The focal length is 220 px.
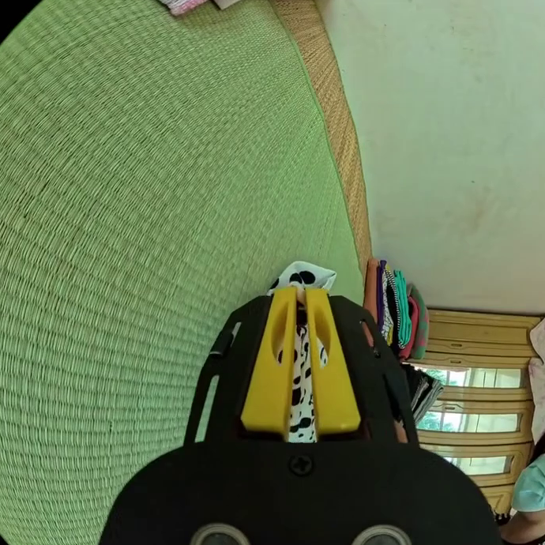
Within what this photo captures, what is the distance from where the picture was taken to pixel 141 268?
17.8 cm

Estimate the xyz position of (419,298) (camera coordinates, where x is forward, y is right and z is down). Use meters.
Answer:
(2.014, 1.552, 0.251)

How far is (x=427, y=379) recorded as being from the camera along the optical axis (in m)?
1.768

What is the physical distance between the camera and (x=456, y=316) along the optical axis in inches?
88.76

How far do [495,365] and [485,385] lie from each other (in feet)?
0.951

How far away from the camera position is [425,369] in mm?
2190

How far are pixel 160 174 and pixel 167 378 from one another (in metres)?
0.197

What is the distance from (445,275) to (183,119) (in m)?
2.381

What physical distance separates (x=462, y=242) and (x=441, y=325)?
1.572 metres

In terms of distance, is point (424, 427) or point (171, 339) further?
point (424, 427)

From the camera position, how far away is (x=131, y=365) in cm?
16.8

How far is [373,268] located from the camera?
61.16 inches

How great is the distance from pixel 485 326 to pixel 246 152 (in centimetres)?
336.9

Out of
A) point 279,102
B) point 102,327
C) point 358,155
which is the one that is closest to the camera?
point 102,327

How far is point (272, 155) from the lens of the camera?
34.9 centimetres

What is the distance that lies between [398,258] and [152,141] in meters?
2.049

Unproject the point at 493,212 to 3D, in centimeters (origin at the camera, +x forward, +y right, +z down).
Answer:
(93.6, 136.3, -43.6)

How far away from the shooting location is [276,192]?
1.225 feet

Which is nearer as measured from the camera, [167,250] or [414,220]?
[167,250]

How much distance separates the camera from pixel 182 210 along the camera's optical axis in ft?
0.695

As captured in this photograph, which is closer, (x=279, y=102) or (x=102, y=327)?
(x=102, y=327)

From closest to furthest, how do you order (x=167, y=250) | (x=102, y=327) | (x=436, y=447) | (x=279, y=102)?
(x=102, y=327)
(x=167, y=250)
(x=279, y=102)
(x=436, y=447)

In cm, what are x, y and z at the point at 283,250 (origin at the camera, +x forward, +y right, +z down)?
(40.5, 1.9, -4.0)
